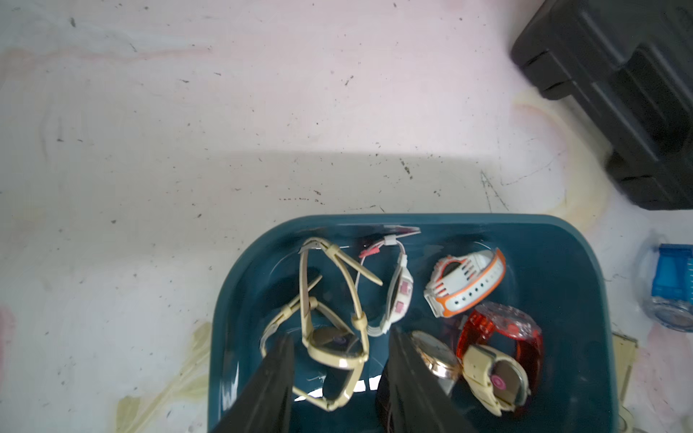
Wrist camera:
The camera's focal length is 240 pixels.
* **up/down move to align with the beige watch at (482, 370) (tool frame):** Down: 0.066 metres
* **the beige watch at (482, 370) depth along approach from fingertips:** 0.032 metres
* **sideways alignment to the beige watch at (482, 370):** Right: 0.089 metres
